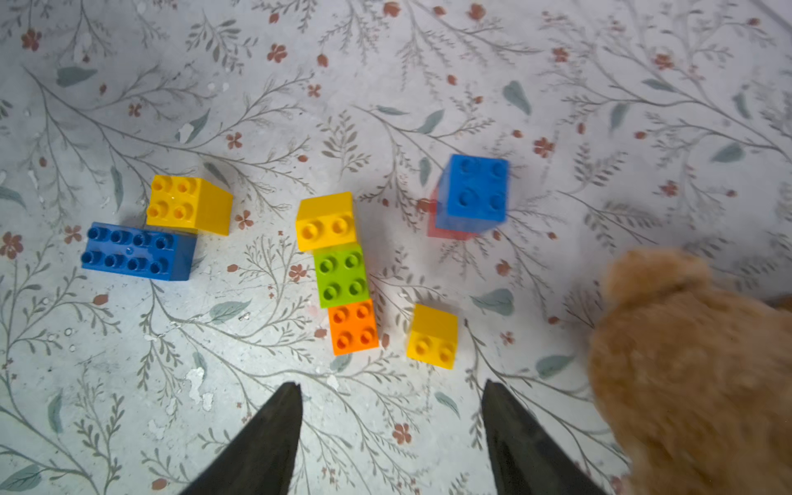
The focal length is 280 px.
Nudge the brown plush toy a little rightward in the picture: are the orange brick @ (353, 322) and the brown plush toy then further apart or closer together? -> Further apart
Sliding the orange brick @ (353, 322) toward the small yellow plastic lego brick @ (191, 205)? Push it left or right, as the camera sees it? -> Left
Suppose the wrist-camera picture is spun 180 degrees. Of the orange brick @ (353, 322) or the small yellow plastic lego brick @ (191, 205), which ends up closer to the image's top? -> The orange brick
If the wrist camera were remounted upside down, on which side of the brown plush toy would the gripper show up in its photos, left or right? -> Right
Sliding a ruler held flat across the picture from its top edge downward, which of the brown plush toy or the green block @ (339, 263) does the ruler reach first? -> The green block
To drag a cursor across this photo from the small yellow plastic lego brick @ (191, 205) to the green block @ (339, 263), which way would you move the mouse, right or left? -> Right
